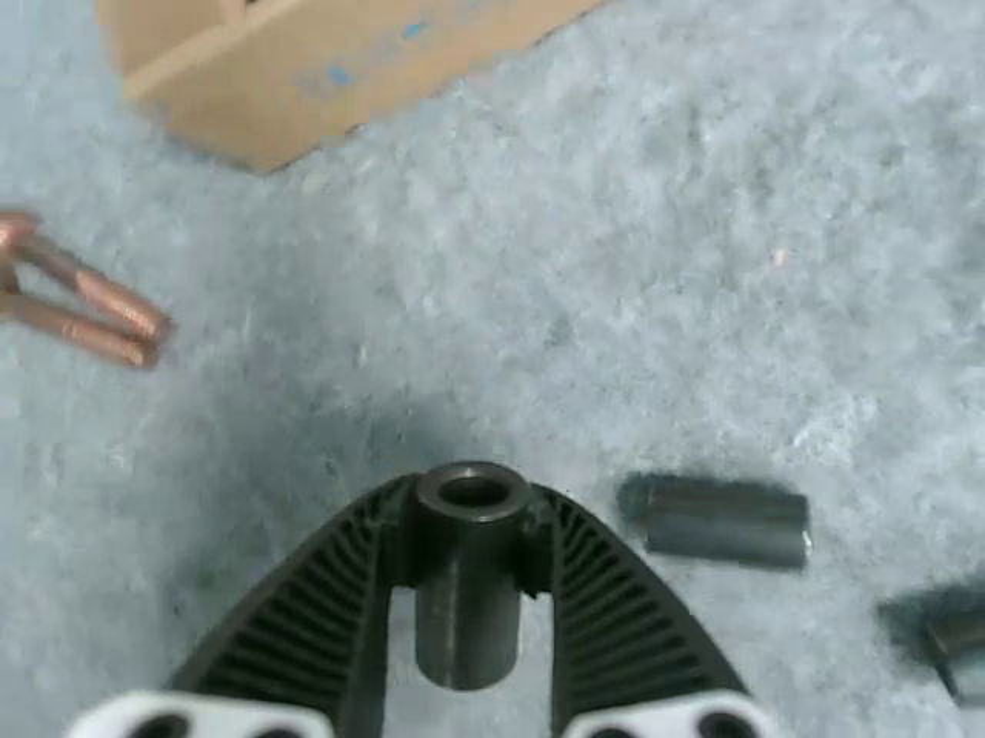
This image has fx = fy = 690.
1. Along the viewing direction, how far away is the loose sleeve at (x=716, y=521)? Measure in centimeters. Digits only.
14.9
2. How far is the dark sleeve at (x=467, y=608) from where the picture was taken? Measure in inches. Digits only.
4.4
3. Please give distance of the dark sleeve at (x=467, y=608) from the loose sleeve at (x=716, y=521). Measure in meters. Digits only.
0.064
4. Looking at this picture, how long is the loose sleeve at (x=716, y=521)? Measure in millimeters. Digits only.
33
